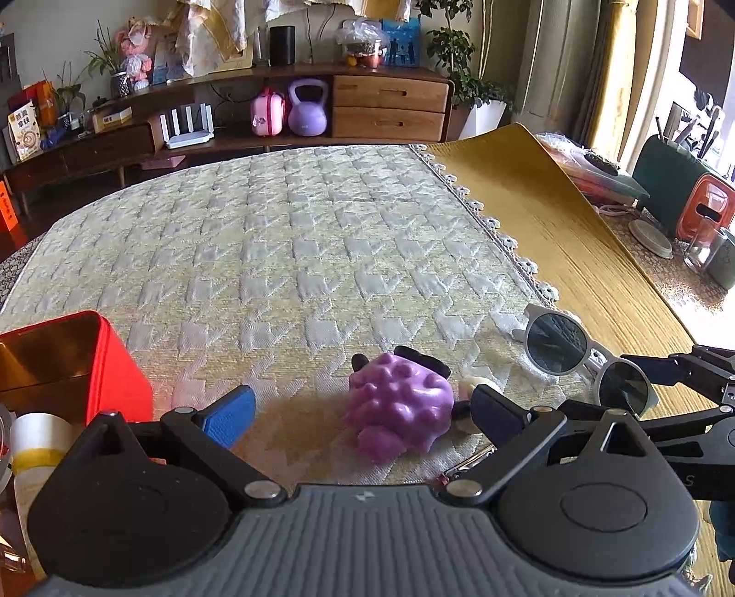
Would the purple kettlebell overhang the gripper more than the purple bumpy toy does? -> yes
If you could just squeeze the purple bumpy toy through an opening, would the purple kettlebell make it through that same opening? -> no
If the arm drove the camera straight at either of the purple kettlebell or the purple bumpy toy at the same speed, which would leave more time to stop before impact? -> the purple kettlebell
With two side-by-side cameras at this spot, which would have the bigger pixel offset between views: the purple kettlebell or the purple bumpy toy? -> the purple bumpy toy
